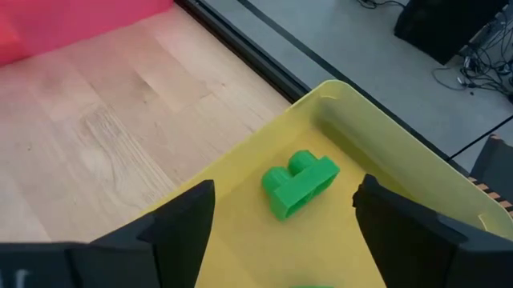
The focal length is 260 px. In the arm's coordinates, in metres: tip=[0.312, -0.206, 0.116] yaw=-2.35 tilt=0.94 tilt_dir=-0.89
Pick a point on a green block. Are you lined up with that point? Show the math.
Green block: pixel (299, 184)
Where the gripper would land if lowered straight down: (249, 246)
Gap right in the picture ≈ 0.033 m
Gap up in the picture ≈ 0.042 m
Picture right, in the arm's axes = (cos(yaw), sin(yaw)) = (cos(-2.35), sin(-2.35)) = (-0.703, -0.711)
Picture up, in the arm's axes = (-sin(yaw), cos(yaw)) = (0.711, -0.703)
Move = gap right × picture right + gap up × picture up = 0.033 × (-0.703, -0.711) + 0.042 × (0.711, -0.703) = (0.007, -0.053) m
Target = tip + move = (0.312, -0.206) + (0.007, -0.053) = (0.319, -0.259) m
Length of the move = √(0.007² + (-0.053)²) = 0.053 m
Lined up (within 0.02 m)? 0.053 ≥ 0.02, so no
